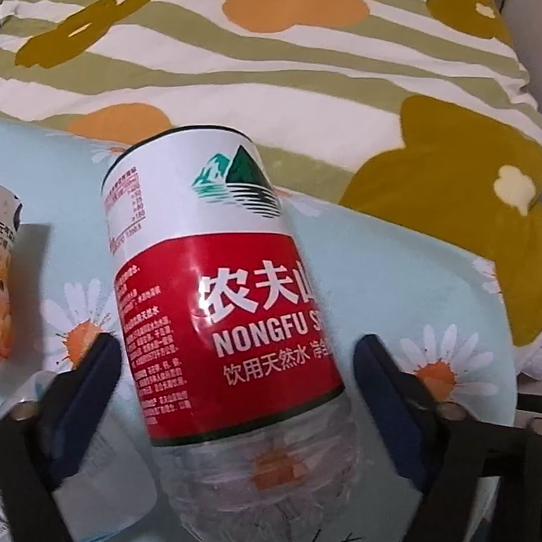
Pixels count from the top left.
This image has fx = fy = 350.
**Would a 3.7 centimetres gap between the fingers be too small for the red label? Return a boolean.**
True

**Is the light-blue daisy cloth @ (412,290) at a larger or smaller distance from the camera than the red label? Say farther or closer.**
Farther.

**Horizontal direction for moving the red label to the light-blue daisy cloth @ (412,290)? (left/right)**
Right.

